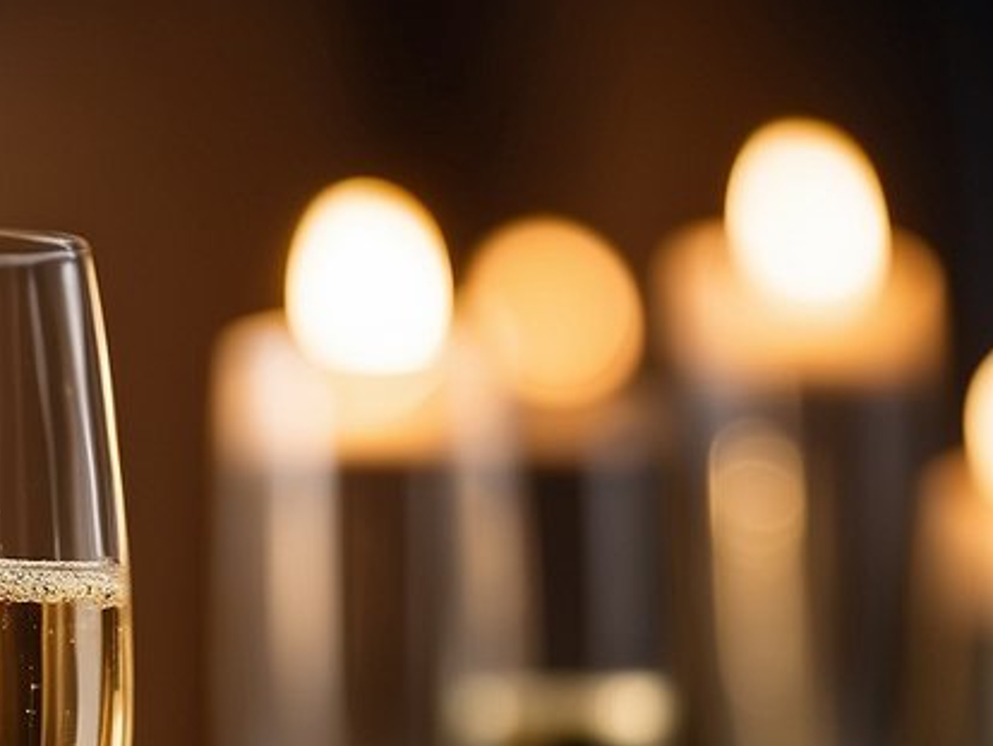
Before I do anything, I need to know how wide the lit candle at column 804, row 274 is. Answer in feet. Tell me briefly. 0.2 ft
